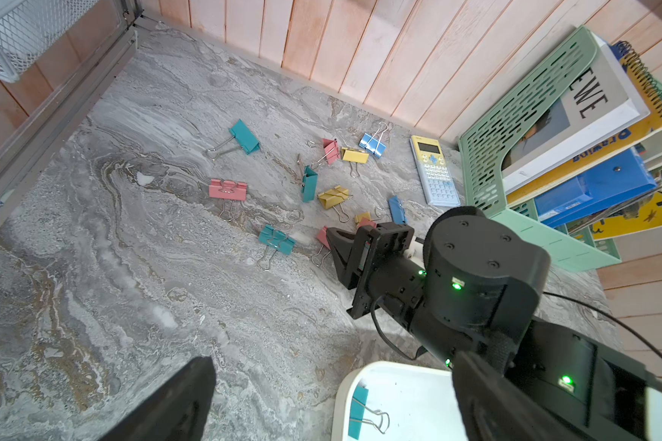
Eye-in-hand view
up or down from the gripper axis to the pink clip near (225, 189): down
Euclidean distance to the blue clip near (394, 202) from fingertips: 398 mm
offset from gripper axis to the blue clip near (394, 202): right by 112 mm and down by 97 mm
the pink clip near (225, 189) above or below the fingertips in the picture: above
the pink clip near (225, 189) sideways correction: left by 153 mm
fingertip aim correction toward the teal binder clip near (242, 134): left by 150 mm and up by 16 mm
